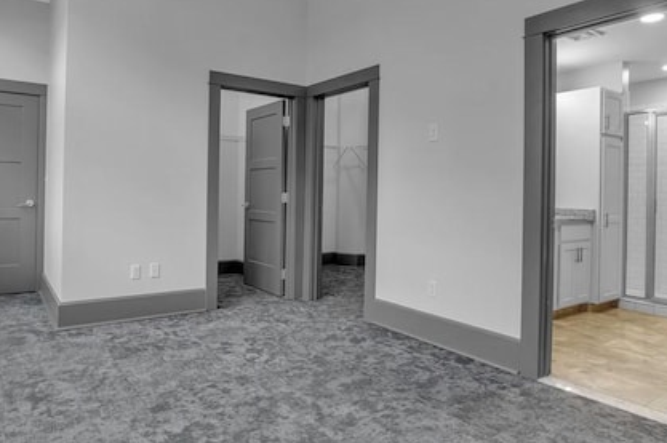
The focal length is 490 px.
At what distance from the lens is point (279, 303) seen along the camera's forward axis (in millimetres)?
4890

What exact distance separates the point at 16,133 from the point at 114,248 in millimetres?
2203

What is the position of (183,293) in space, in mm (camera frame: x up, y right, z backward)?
(-637, -1350, -4292)

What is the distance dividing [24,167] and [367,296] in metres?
3.88

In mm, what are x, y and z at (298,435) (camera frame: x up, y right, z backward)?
(-957, -168, -2267)

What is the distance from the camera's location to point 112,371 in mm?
2892

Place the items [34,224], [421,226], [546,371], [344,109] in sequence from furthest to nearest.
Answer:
1. [344,109]
2. [34,224]
3. [421,226]
4. [546,371]

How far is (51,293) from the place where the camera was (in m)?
4.09

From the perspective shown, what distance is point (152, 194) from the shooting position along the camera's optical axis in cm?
410

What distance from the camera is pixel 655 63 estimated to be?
576cm

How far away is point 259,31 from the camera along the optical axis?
4683mm

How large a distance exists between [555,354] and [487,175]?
56.1 inches

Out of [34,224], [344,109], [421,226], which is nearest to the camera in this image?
[421,226]

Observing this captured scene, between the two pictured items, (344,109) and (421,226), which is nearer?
(421,226)

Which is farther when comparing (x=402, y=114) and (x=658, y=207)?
(x=658, y=207)

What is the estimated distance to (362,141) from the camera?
305 inches

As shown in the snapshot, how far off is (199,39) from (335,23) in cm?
133

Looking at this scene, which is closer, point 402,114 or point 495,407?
point 495,407

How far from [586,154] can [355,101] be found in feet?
11.4

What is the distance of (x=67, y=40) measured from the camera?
11.9ft

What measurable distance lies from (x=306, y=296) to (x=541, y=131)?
2818 millimetres

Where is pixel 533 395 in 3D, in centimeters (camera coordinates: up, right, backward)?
(-95, 108, -291)

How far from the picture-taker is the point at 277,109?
5.13 metres
